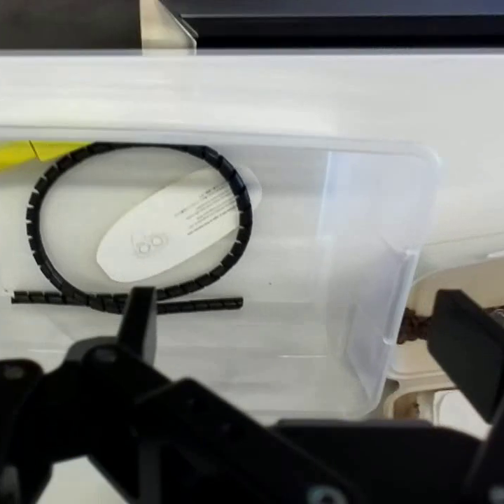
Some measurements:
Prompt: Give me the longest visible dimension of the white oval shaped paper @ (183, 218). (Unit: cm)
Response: About 13 cm.

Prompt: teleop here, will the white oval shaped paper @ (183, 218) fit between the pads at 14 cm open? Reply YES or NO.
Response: YES.

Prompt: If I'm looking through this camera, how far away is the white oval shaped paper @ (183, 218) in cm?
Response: 41 cm from the camera.

